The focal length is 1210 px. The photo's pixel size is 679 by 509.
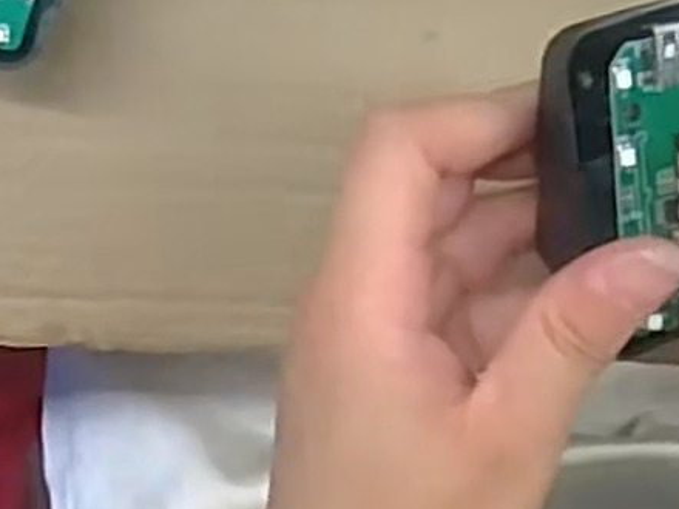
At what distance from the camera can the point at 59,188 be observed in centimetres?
34.2

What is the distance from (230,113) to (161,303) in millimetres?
57

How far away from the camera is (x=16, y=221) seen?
1.125 ft

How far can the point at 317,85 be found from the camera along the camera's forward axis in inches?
13.36

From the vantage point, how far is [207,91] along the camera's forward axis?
0.34 m

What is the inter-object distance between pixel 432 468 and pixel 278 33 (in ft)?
0.51

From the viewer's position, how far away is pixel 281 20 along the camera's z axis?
0.34 metres

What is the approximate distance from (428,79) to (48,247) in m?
0.12

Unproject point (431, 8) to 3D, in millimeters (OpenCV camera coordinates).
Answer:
(26, -69, 335)

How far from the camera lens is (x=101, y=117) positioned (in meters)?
0.34

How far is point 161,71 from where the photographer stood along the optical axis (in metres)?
0.34

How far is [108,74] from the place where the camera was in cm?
33.9

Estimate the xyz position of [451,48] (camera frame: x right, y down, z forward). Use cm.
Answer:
(3.2, -5.8, 33.5)

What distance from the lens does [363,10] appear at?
33.6 cm

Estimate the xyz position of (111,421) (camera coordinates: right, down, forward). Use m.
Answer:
(-0.089, 0.065, 0.496)
